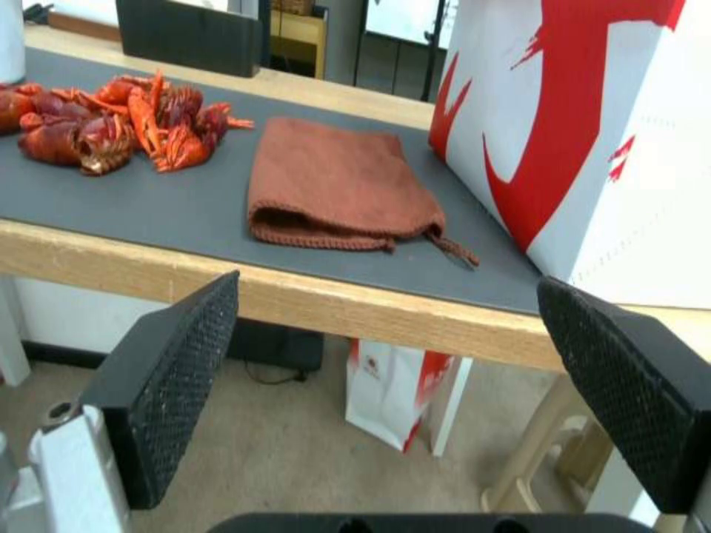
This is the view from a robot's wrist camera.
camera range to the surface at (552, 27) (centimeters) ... 25.8
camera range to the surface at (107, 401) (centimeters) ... 6.9
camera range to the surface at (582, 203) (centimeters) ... 23.6
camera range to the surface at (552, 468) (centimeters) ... 111.8
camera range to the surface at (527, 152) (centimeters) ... 27.9
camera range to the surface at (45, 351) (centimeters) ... 107.0
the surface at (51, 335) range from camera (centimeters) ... 107.4
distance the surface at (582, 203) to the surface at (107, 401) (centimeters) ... 26.3
